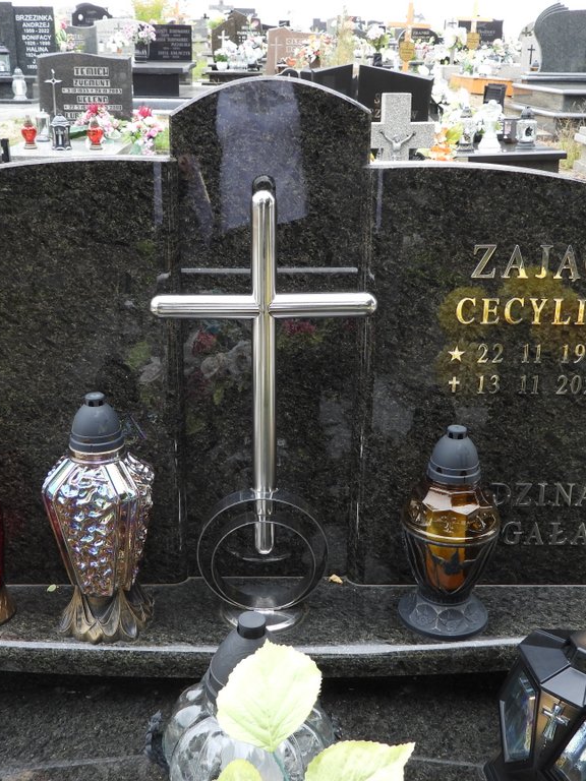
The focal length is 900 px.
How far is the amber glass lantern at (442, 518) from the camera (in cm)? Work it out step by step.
Endpoints: (456, 424), (446, 639)
True size ≈ 33.3 cm
Size in the image = √((456 - 446)² + (639 - 424)²) = 215 px
Depth = focal length · true size / size in the image = 900 · 33.3 / 215 = 139.4 cm
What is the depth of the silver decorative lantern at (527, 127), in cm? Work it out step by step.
Endpoints: (527, 106), (526, 143)
True size ≈ 22.1 cm
Size in the image = √((527 - 526)² + (143 - 106)²) = 37 px
Depth = focal length · true size / size in the image = 900 · 22.1 / 37 = 537.6 cm
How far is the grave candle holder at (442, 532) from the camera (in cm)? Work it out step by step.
Endpoints: (455, 425), (446, 639)
True size ≈ 33.1 cm
Size in the image = √((455 - 446)² + (639 - 425)²) = 214 px
Depth = focal length · true size / size in the image = 900 · 33.1 / 214 = 139.2 cm
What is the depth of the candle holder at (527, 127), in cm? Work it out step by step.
Endpoints: (526, 106), (526, 144)
True size ≈ 22.1 cm
Size in the image = 144 - 106 = 38 px
Depth = focal length · true size / size in the image = 900 · 22.1 / 38 = 523.4 cm
